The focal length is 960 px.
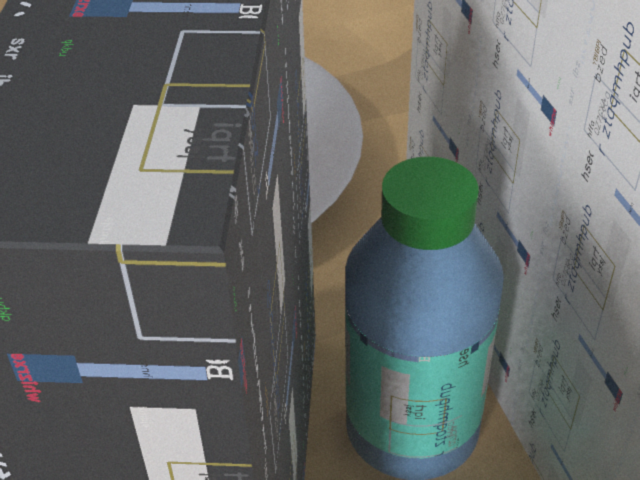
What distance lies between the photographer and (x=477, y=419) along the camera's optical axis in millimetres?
360

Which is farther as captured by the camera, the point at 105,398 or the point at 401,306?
the point at 401,306

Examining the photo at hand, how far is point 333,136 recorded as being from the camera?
1.622 feet

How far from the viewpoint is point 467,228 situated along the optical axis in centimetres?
29.9

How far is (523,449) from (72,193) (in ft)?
0.842

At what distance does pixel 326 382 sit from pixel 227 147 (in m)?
0.237

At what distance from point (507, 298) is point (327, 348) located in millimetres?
92

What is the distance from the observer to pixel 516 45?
30.2 cm

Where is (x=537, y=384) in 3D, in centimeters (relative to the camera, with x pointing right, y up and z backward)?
(7.9, -5.2, -34.8)

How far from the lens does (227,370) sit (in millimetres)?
181

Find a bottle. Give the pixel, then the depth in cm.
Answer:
(420, 323), 30.7 cm

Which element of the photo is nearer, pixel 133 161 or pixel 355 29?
pixel 133 161

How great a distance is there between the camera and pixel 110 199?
0.168 metres

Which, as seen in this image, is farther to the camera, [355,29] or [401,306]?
[355,29]

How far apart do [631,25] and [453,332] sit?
0.114 metres

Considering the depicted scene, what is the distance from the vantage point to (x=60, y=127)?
7.23 inches

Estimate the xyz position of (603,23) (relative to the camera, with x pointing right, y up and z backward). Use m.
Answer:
(0.074, 0.056, -0.250)

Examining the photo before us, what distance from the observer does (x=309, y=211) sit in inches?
14.22
